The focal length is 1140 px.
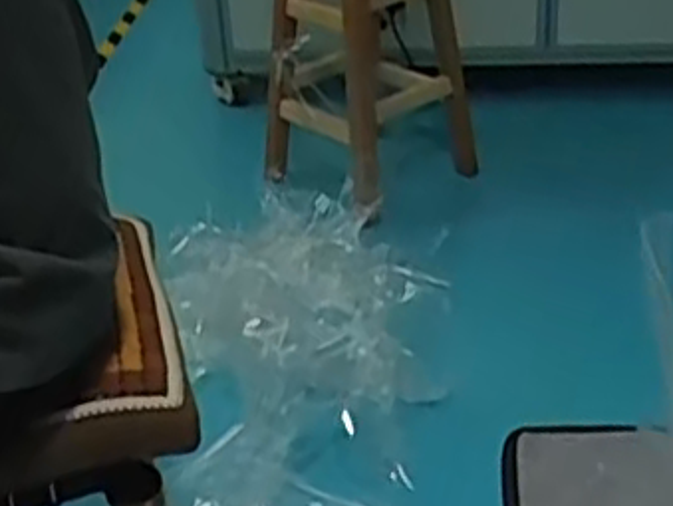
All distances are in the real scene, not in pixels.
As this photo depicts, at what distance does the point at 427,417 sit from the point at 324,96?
0.643m

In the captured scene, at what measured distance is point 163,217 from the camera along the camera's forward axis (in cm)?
271.3

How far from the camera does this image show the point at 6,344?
2.659 ft

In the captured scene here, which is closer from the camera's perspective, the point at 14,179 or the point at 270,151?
the point at 14,179

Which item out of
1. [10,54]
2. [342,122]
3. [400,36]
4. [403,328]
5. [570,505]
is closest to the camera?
[10,54]

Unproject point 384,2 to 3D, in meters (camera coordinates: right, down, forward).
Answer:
(0.088, -0.462, 2.086)

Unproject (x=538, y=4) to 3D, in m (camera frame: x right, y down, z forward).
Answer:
(0.421, -0.516, 2.342)

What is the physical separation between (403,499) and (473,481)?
158 millimetres

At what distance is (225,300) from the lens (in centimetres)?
166.4

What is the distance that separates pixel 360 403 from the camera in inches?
62.35

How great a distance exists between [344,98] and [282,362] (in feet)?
1.850

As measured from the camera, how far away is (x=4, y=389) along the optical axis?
0.821 meters

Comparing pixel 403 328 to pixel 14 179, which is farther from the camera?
pixel 403 328

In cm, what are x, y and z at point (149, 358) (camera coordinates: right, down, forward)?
(-15.8, 8.9, 96.9)

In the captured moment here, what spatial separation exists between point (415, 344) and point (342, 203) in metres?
0.306

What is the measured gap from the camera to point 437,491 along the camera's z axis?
1515mm

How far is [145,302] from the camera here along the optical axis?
3.383 ft

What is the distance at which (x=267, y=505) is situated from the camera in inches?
57.26

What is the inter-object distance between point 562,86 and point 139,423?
1.473 metres

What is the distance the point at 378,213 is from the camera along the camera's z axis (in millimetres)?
1955

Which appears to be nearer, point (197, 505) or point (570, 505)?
point (570, 505)

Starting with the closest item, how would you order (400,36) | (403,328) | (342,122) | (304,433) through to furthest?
(304,433) → (403,328) → (342,122) → (400,36)

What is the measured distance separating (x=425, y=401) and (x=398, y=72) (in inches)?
29.18
